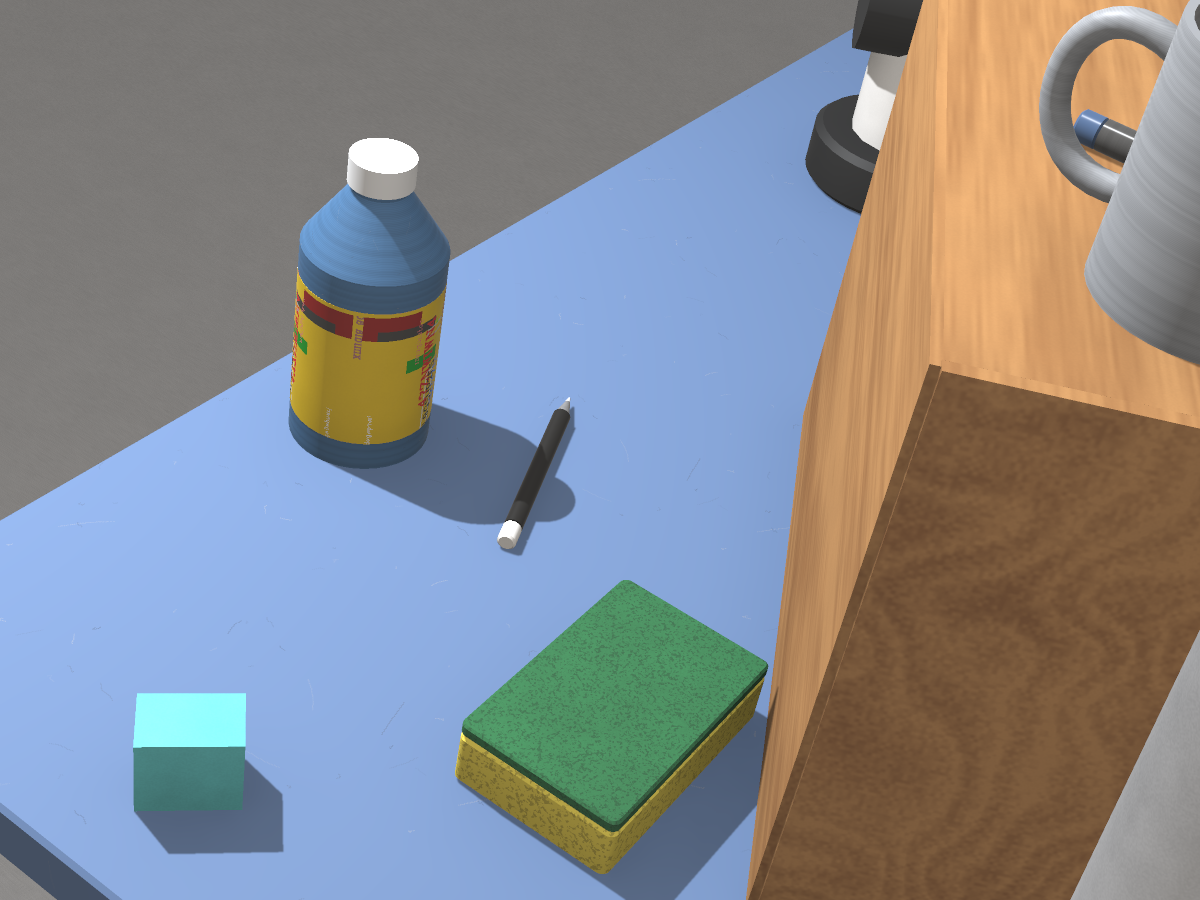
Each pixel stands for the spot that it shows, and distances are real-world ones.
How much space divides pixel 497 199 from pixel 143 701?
206.4 centimetres

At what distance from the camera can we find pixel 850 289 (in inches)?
32.08

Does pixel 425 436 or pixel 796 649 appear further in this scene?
pixel 425 436

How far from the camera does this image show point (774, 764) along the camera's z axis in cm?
68.2

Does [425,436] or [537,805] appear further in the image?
[425,436]

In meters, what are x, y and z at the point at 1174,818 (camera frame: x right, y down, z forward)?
(0.140, 0.090, 0.434)

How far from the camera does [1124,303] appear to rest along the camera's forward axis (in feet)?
1.77

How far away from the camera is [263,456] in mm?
830

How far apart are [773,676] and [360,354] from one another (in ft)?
0.76

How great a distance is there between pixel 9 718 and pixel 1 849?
5.0cm

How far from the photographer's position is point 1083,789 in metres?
0.60

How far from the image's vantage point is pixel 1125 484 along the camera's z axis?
20.58 inches

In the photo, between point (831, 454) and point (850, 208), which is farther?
point (850, 208)

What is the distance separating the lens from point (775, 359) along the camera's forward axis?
0.96 m

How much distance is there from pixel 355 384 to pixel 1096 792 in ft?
1.22

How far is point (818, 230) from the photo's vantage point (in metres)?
1.07

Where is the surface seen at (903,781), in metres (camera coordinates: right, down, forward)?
(0.104, 0.114, 0.612)

